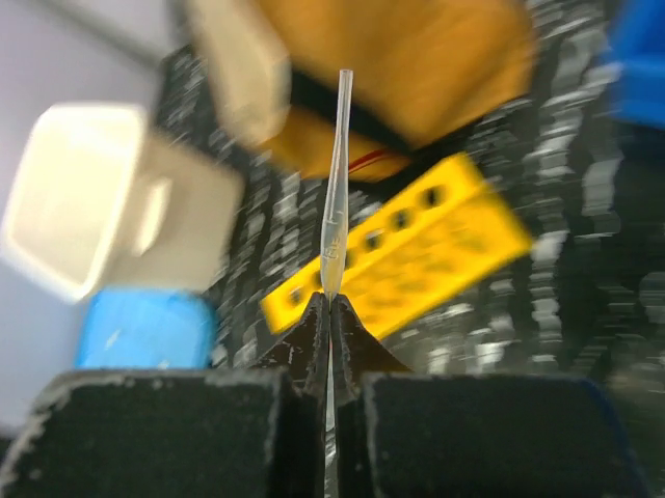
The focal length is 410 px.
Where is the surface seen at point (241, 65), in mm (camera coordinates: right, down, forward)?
(-62, -122, 262)

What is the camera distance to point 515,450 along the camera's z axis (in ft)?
0.10

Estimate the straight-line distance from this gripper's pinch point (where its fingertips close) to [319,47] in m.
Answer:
0.22

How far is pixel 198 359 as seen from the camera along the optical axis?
22.51 inches

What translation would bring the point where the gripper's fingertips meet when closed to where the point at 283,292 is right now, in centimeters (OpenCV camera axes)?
(-5.1, 1.9, 25.6)

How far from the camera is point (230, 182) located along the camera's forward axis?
0.58m

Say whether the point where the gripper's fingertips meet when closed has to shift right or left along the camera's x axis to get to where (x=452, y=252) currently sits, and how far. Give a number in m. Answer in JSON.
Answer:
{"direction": "right", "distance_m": 0.110}

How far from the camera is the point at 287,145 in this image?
0.28m

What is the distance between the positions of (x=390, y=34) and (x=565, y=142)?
0.19 meters

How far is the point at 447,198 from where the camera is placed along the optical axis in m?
0.33

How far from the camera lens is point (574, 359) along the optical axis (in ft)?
1.10

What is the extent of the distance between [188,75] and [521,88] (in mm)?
598

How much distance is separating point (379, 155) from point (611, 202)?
0.20 m

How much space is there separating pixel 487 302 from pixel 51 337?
743 mm

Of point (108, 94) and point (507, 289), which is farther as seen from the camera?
point (108, 94)

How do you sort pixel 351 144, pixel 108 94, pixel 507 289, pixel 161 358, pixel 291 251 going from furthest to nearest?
1. pixel 108 94
2. pixel 161 358
3. pixel 291 251
4. pixel 507 289
5. pixel 351 144

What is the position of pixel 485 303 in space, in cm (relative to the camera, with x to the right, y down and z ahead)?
(14.1, 4.7, 38.3)

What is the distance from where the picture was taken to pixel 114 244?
17.45 inches

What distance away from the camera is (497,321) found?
37.5cm

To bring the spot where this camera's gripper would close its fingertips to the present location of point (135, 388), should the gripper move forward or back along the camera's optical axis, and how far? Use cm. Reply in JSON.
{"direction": "back", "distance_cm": 11.6}

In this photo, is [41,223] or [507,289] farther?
[41,223]

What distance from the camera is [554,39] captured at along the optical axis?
392 mm

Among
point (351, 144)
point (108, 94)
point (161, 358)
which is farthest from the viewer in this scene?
point (108, 94)

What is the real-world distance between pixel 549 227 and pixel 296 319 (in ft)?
0.81

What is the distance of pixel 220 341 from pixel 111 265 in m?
0.19

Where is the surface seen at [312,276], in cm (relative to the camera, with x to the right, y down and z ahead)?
(-2.3, 2.2, 38.9)

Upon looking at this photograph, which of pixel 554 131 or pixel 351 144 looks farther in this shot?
pixel 554 131
